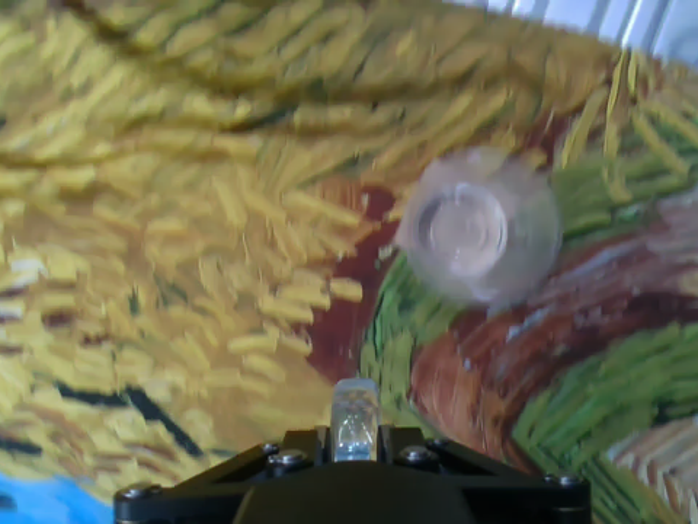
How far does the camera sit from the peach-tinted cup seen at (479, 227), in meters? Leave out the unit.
0.395
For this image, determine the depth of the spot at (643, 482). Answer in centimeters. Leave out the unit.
45.8
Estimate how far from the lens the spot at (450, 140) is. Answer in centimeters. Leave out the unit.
45.6
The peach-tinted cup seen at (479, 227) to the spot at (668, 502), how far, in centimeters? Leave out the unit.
24.5
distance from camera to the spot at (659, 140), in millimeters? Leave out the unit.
454
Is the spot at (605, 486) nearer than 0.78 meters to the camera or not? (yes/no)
yes
